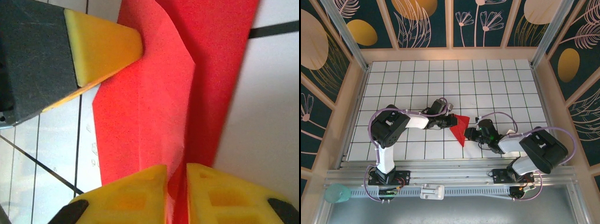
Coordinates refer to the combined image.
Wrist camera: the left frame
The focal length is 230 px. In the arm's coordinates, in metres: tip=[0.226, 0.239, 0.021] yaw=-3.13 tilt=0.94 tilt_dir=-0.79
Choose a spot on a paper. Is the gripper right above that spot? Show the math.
Paper: at (154, 101)
Where the gripper would land: (184, 174)
Offset right in the picture ≈ -0.019 m
Offset up in the picture ≈ 0.033 m
Picture right, in the arm's axes = (cos(yaw), sin(yaw)) = (cos(-3.13), sin(-3.13)) = (-1.000, -0.012)
Picture up, in the arm's axes = (-sin(yaw), cos(yaw)) = (0.012, -1.000)
Move = offset right × picture right + offset up × picture up = -0.019 × (-1.000, -0.012) + 0.033 × (0.012, -1.000) = (0.019, -0.033) m
Goal = tip + move = (0.226, 0.239) + (0.019, -0.033) = (0.245, 0.206) m
Length of the move = √(0.019² + (-0.033)²) = 0.038 m
Lined up (within 0.02 m)? 0.038 ≥ 0.02, so no
